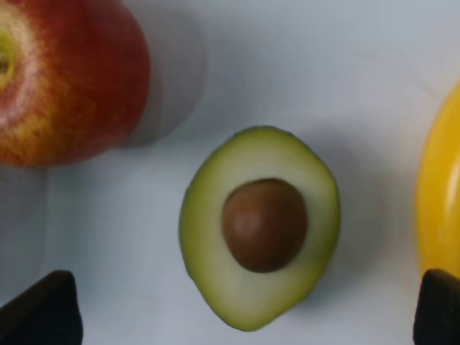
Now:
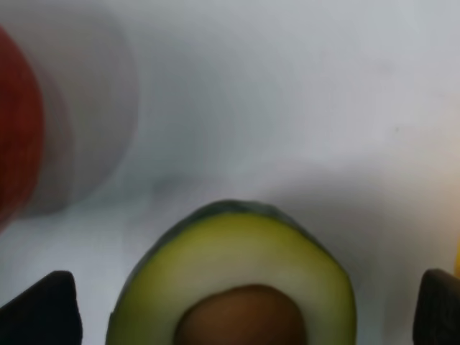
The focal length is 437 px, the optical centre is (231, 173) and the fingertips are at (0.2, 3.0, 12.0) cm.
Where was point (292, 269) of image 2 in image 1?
[298, 170]
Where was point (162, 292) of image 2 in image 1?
[218, 177]
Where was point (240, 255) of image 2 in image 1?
[266, 157]
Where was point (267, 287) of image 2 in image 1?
[282, 181]
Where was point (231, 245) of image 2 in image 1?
[260, 149]
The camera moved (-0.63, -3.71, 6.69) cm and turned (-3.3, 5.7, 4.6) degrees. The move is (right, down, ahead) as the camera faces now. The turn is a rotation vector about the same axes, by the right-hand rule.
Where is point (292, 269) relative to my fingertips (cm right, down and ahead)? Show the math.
Match in image 1: (298, 170)
Lens distortion: small
With the camera's turn undone = (298, 170) rotated by (3.3, -5.7, -4.6) degrees = (253, 141)
Shift in y = 141 - 269 = -128 px
Pixels from centre = 141 - 173 = -32 px
Depth = (focal length × move down - pixels from centre × move ahead) / shift = (437 × (-3.71) - (-32) × 6.69) / (-128) = (-1621.27 - (-214.08)) / (-128) = -1407.19 / (-128) = 11.0 cm
Right of the camera = (x - centre x) × depth / focal length = (292 - 231) × 11.0 / 437 = 1.5 cm
Down from the camera = (y - centre y) × depth / focal length = (269 - 173) × 11.0 / 437 = 2.4 cm
Offset = (right, down, depth) - fingertips = (1.5, 2.4, 11.0) - (0.2, 3.0, 12.0) = (1.3, -0.6, -1.0) cm
If I closed now, would that point be between the fingertips? yes
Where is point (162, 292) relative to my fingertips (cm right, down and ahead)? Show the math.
Match in image 1: (218, 177)
Lens distortion: small
With the camera's turn undone = (218, 177) rotated by (3.3, -5.7, -4.6) degrees = (174, 155)
Shift in y = 155 - 292 = -137 px
Pixels from centre = 155 - 173 = -18 px
Depth = (focal length × move down - pixels from centre × move ahead) / shift = (437 × (-3.71) - (-18) × 6.69) / (-137) = (-1621.27 - (-120.42)) / (-137) = -1500.85 / (-137) = 11.0 cm
Right of the camera = (x - centre x) × depth / focal length = (162 - 231) × 11.0 / 437 = -1.7 cm
Down from the camera = (y - centre y) × depth / focal length = (292 - 173) × 11.0 / 437 = 3.0 cm
Offset = (right, down, depth) - fingertips = (-1.7, 3.0, 11.0) - (0.2, 3.0, 12.0) = (-1.9, 0.0, -1.0) cm
If I closed now, would that point be between the fingertips? maybe
